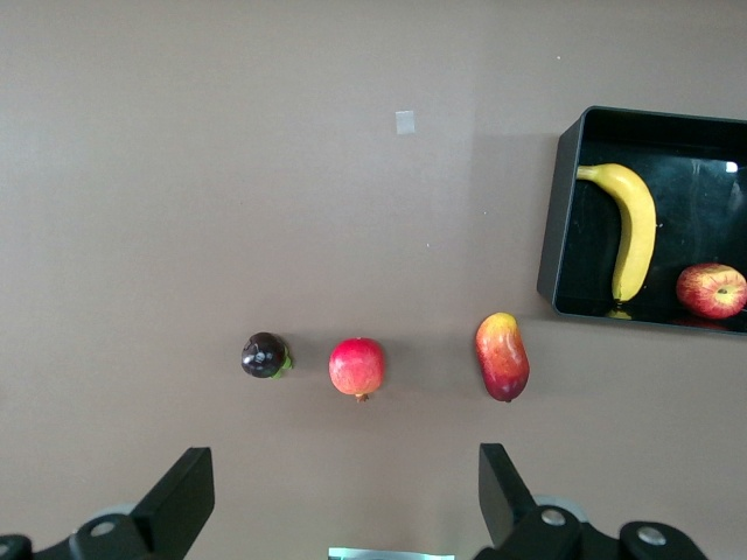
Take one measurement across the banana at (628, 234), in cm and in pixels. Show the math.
Actual span ≈ 16.0 cm
Edges: (607, 163), (643, 281)
Apparent span = sqrt((643 - 607)^2 + (281 - 163)^2) = 123 px
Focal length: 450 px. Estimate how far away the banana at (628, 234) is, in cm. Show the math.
Depth = focal length * actual span / apparent span = 450 * 16.0 / 123 = 58.5 cm
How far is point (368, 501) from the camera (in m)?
0.687
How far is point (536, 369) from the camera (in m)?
0.646
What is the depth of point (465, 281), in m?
0.633
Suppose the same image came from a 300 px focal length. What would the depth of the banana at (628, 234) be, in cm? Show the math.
Depth = focal length * actual span / apparent span = 300 * 16.0 / 123 = 39.0 cm
